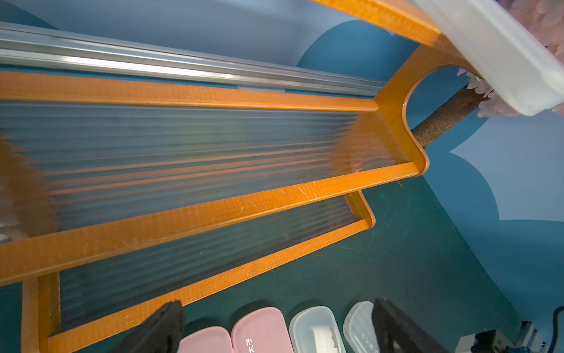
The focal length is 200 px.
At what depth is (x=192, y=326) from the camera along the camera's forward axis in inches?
9.64

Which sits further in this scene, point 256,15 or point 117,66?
point 256,15

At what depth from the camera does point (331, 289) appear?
0.337 meters

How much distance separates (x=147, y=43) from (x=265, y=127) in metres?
0.252

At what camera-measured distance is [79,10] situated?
0.252 m

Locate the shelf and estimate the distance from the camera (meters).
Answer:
[213, 214], 0.156 meters

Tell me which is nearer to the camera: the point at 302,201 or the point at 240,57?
the point at 302,201

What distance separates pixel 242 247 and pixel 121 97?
219 mm

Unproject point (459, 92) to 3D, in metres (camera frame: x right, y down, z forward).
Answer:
(0.391, -0.198, 0.425)

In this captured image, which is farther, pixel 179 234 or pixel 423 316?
pixel 423 316

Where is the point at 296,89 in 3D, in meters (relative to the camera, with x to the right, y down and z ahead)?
(0.040, -0.203, 0.426)

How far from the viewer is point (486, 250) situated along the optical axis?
53.7 centimetres

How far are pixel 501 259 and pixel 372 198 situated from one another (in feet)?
1.302

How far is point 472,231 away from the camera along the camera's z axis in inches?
21.87

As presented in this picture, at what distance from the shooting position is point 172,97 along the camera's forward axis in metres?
0.187

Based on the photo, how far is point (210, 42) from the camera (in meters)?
0.341

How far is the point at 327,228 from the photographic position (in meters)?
0.372

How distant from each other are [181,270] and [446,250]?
60.7 cm
